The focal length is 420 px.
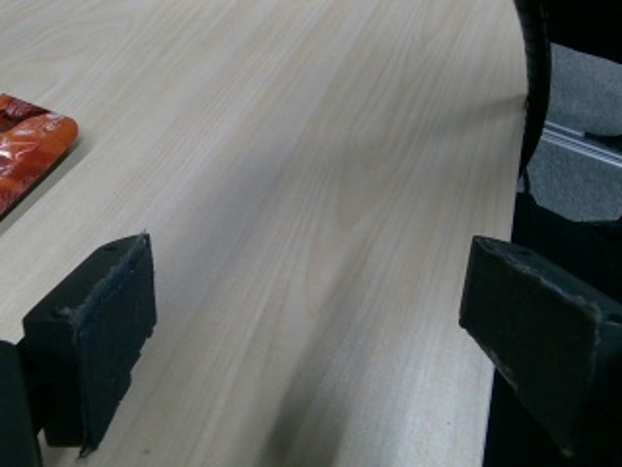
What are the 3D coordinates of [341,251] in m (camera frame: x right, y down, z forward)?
(0.012, 0.007, 0.173)

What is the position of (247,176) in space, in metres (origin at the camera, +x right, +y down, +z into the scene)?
(-0.028, -0.026, 0.186)

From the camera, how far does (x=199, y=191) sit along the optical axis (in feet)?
0.579

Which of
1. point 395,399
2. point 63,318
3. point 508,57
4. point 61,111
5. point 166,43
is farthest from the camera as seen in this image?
point 508,57

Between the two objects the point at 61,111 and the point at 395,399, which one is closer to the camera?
the point at 395,399

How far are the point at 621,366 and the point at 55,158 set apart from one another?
0.189m

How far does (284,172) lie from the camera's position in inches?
7.50

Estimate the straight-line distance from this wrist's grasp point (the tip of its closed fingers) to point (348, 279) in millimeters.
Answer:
56

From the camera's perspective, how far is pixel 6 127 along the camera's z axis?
17.0cm

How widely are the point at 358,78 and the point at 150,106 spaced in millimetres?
114

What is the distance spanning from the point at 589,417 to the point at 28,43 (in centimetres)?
27.4

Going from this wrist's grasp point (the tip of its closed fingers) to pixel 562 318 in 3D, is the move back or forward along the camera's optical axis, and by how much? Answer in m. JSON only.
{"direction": "back", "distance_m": 0.040}

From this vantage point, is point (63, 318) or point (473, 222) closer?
point (63, 318)

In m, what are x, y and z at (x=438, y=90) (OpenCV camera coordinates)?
(0.071, -0.080, 0.244)

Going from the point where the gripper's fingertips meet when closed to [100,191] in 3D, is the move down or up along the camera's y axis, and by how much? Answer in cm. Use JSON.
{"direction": "up", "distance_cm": 2.4}

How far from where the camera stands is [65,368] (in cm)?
6.2

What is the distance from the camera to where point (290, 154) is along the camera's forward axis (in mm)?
197

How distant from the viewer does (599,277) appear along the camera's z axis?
29.9cm

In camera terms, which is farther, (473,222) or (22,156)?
(473,222)

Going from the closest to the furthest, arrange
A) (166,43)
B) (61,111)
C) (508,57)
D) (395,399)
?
(395,399) < (61,111) < (166,43) < (508,57)

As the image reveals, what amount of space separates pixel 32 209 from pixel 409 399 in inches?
6.24

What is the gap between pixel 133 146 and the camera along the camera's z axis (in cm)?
18.4

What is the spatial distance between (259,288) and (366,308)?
0.041 m

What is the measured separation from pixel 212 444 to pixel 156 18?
0.761 ft

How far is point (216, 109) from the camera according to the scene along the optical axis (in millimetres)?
206

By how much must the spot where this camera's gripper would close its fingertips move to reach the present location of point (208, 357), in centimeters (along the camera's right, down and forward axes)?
(-3.4, 3.5, 2.7)

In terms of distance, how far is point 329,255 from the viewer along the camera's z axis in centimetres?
17.0
